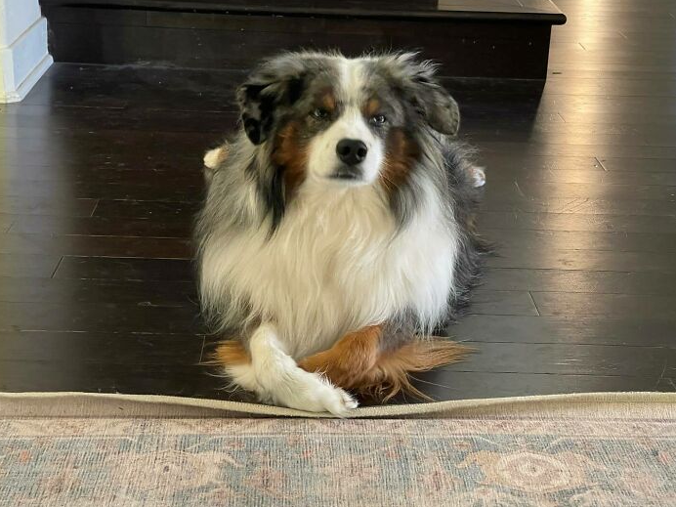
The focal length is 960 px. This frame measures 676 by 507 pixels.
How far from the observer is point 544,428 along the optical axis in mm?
2102

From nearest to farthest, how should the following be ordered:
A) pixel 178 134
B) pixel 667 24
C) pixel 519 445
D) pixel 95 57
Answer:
pixel 519 445 < pixel 178 134 < pixel 95 57 < pixel 667 24

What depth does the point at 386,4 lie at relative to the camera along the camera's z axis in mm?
4520

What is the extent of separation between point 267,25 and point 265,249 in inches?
97.8

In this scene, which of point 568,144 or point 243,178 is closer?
point 243,178

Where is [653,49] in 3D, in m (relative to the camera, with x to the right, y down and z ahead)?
(1.70, -1.10, 5.21)

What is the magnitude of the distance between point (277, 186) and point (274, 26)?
2.50m

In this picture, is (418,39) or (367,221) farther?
(418,39)

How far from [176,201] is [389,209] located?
3.81 feet

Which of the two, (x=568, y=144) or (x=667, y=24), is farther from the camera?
(x=667, y=24)

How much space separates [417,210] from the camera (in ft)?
7.38

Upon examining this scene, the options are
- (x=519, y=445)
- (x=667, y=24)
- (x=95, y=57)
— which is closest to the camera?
(x=519, y=445)

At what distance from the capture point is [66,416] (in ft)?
6.84

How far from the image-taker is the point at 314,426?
6.81 feet

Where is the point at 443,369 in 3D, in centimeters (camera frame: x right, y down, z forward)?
(25, 28, 234)

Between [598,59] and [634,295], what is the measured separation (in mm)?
2638

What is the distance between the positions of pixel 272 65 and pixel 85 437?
0.91 meters

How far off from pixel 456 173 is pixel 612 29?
131 inches

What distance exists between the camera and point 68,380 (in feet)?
7.29

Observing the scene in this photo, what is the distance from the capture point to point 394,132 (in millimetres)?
2170

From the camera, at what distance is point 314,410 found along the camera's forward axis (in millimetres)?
2103

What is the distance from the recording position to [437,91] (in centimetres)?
223

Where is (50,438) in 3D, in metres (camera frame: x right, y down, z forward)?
(-0.60, 0.38, 2.01)
